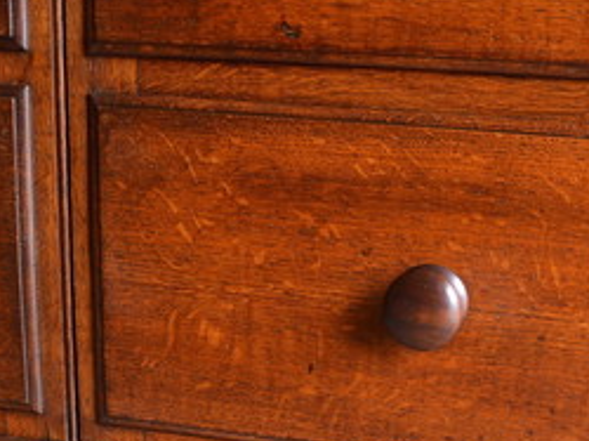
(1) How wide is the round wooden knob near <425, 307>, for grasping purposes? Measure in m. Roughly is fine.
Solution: Close to 0.06 m.
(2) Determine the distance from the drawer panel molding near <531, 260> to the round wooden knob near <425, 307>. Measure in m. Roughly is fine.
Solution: Roughly 0.09 m in a straight line.
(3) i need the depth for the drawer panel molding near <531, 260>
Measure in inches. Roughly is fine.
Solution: Approximately 57 in.
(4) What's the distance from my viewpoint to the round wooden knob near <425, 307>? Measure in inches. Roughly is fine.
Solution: Around 57 in.
